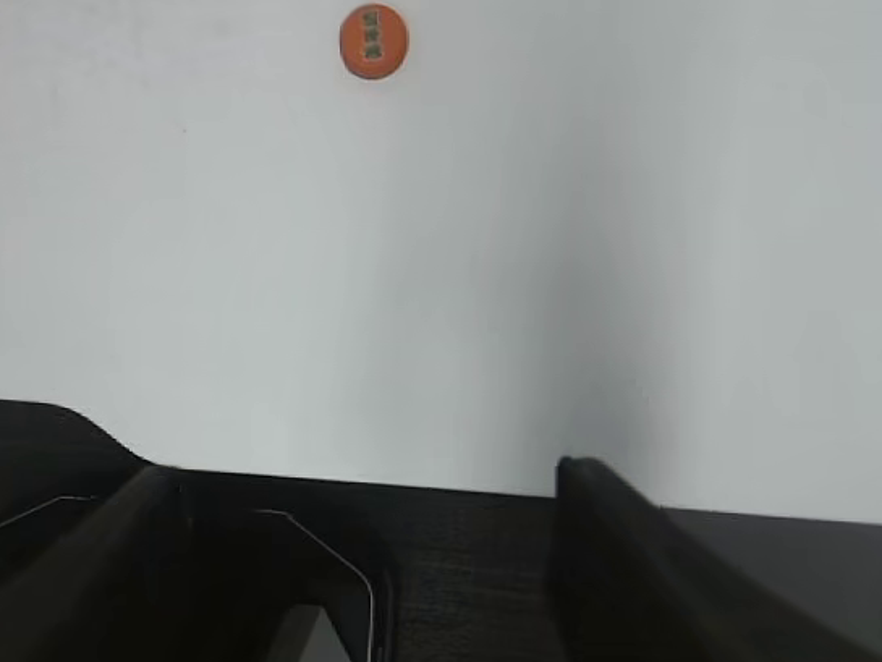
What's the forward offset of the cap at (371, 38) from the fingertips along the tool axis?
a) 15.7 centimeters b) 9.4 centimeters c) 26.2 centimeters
c
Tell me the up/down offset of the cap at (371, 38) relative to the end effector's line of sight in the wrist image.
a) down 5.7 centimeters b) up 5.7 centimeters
b
